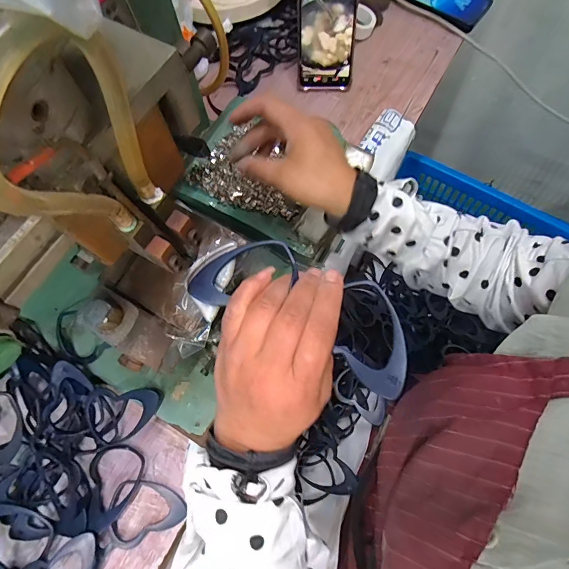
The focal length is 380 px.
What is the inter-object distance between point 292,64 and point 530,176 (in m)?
0.944

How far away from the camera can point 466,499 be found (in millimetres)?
238

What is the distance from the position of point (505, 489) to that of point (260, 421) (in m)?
0.145

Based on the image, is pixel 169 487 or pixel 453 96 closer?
pixel 169 487

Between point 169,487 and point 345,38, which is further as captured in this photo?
point 345,38

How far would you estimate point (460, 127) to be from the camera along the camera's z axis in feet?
3.411

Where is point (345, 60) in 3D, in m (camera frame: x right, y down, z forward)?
(0.087, -0.319, 0.518)

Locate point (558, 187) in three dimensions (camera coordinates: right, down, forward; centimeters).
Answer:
(83.4, -29.8, 112.6)

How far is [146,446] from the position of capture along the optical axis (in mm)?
414

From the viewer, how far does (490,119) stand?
0.975 m

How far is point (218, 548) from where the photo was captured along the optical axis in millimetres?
247

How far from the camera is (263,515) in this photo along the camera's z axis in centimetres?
24.6

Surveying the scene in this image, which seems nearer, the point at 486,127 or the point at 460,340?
the point at 460,340

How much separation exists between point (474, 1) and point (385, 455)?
2.234 feet

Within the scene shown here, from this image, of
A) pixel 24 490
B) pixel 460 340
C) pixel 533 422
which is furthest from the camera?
pixel 460 340

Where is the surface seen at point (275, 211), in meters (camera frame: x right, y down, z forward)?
(-0.011, -0.082, 0.419)

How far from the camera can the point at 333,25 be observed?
1.596ft

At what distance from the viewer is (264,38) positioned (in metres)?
0.579

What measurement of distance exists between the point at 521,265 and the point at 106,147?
1.072 ft

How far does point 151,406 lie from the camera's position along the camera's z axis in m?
0.377

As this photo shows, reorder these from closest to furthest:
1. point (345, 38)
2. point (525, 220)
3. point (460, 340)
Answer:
point (345, 38), point (460, 340), point (525, 220)

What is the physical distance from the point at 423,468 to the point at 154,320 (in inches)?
8.53

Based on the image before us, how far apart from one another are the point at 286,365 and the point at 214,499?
0.105m
